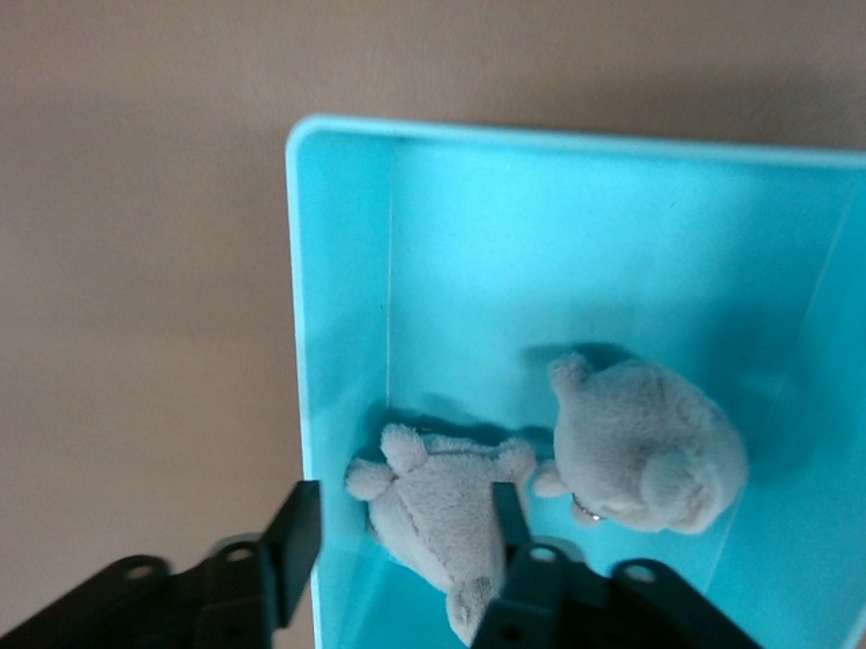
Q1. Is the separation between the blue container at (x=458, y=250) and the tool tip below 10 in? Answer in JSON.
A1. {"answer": true}

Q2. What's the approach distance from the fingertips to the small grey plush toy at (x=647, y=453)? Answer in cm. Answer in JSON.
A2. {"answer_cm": 6.9}

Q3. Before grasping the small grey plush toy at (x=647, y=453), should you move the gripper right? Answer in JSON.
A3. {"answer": true}

